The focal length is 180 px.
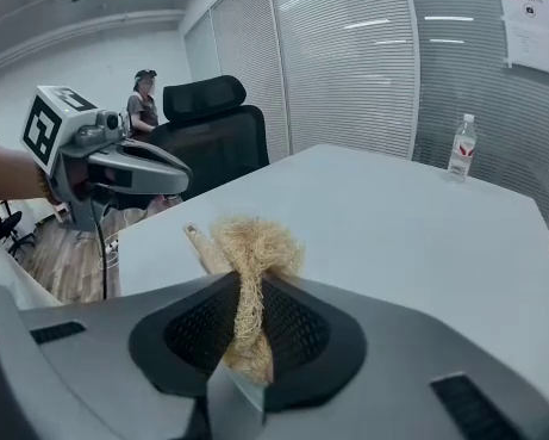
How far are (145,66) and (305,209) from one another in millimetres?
3042

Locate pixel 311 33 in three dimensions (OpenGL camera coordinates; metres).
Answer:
(0.289, 1.219, -0.824)

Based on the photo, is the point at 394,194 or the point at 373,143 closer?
the point at 394,194

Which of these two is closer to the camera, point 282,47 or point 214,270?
point 214,270

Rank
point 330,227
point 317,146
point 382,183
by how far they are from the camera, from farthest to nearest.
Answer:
1. point 317,146
2. point 382,183
3. point 330,227

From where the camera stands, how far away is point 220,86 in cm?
50.1

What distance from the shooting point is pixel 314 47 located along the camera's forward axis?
876mm

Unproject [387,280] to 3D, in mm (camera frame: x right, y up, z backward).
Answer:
(163, -91, -243)

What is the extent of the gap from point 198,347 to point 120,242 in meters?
0.411

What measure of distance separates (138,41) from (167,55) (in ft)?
1.611

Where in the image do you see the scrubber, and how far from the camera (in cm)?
(256, 246), 11.4 cm

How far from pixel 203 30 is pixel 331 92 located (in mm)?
1887

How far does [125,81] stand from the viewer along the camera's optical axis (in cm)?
153.8

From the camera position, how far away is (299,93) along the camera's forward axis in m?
1.166

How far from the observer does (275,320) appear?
0.321 feet

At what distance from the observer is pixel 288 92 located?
1215 mm

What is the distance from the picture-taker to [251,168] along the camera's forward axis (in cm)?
70.2

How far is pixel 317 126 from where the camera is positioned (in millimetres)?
1238
